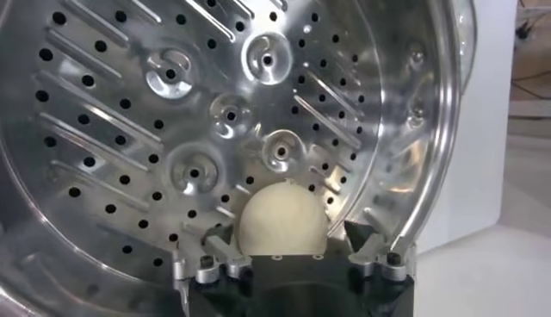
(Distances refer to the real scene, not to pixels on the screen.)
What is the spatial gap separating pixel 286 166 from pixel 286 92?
6.1cm

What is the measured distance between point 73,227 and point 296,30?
21.4cm

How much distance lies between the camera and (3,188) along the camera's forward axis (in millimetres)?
166

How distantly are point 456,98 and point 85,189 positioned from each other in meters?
0.265

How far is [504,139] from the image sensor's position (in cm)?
54.6

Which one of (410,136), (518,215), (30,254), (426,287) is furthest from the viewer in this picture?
(518,215)

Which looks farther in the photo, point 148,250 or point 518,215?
point 518,215

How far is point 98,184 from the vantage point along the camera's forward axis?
192 mm

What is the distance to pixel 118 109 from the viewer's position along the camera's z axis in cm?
18.7

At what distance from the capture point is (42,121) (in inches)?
6.84

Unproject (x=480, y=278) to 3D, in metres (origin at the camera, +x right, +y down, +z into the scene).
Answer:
(0.327, 0.185, 0.451)

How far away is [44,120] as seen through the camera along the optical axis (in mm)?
174

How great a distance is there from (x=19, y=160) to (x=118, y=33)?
0.099 meters

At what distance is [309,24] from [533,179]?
0.865 metres

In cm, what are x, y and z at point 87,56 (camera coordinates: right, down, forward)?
(-11.9, -6.7, 17.5)

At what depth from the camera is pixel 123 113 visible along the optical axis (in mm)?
189

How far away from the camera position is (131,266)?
0.207 metres

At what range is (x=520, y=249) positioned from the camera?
0.508m

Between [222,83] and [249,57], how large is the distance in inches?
1.13

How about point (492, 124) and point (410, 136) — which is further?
point (492, 124)

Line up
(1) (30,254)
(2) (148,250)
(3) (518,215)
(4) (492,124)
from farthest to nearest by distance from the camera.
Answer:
(3) (518,215), (4) (492,124), (2) (148,250), (1) (30,254)

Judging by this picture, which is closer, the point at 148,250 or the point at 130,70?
the point at 130,70

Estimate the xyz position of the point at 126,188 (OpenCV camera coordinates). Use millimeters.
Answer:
(-107, 17, 198)
